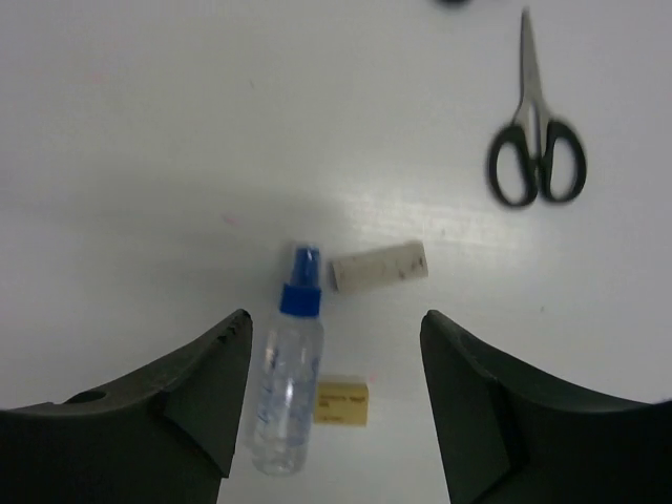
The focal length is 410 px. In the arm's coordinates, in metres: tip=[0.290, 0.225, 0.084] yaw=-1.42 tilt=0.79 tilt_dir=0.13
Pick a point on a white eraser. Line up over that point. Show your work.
White eraser: pixel (383, 267)
Going straight down, the gripper lands at: (333, 285)
Offset right in the picture ≈ 0.029 m
Offset up in the picture ≈ 0.012 m
Picture right, in the arm's axes = (cos(yaw), sin(yaw)) = (cos(-1.42), sin(-1.42)) = (0.150, -0.989)
Picture up, in the arm's axes = (-sin(yaw), cos(yaw)) = (0.989, 0.150)
Move = offset right × picture right + offset up × picture up = 0.029 × (0.150, -0.989) + 0.012 × (0.989, 0.150) = (0.016, -0.027) m
New position = tip + move = (0.290, 0.225) + (0.016, -0.027) = (0.306, 0.198) m
Length of the move = √(0.016² + (-0.027)²) = 0.031 m
Lined up before the move (within 0.02 m)? 0.031 ≥ 0.02, so no
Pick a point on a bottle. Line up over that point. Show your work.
Bottle: pixel (295, 341)
Going straight down, the gripper lands at: (333, 285)
Offset right in the picture ≈ -0.023 m
Offset up in the picture ≈ -0.034 m
Picture right, in the arm's axes = (cos(yaw), sin(yaw)) = (cos(-1.42), sin(-1.42)) = (0.150, -0.989)
Picture up, in the arm's axes = (-sin(yaw), cos(yaw)) = (0.989, 0.150)
Move = offset right × picture right + offset up × picture up = -0.023 × (0.150, -0.989) + (-0.034) × (0.989, 0.150) = (-0.037, 0.018) m
New position = tip + move = (0.290, 0.225) + (-0.037, 0.018) = (0.253, 0.243) m
Length of the move = √((-0.037)² + 0.018²) = 0.041 m
Lined up before the move (within 0.02 m)? 0.041 ≥ 0.02, so no
